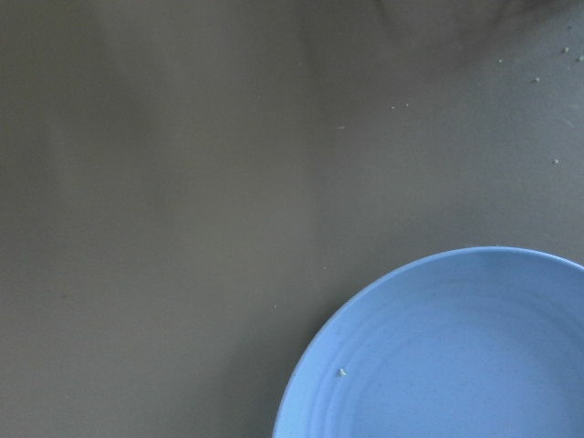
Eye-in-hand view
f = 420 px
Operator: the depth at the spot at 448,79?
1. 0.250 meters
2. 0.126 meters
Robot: 1. 0.250 meters
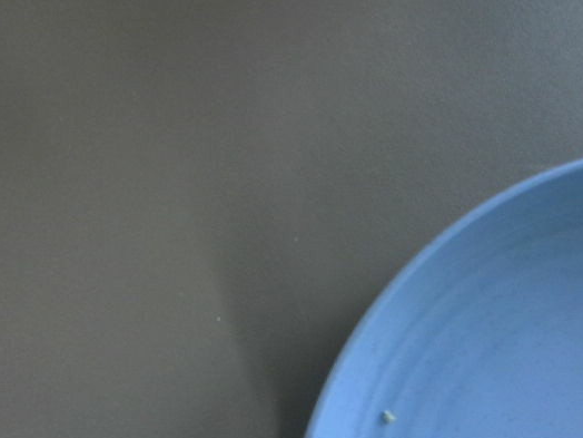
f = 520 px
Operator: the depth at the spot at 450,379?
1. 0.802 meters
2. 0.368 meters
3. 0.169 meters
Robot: 3. 0.169 meters
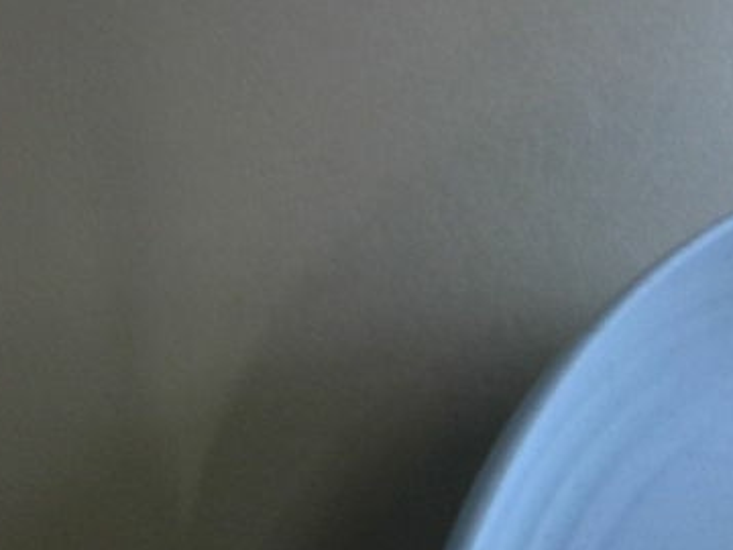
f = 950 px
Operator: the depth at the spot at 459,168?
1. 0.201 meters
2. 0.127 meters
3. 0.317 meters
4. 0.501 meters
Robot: 1. 0.201 meters
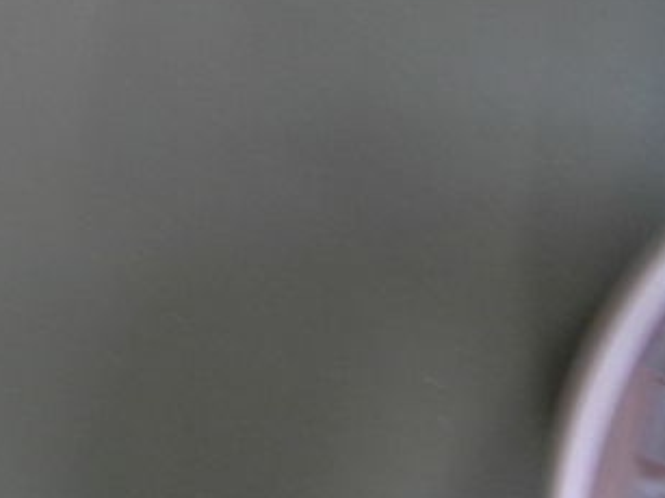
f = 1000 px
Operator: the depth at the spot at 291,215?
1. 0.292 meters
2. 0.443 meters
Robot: 1. 0.292 meters
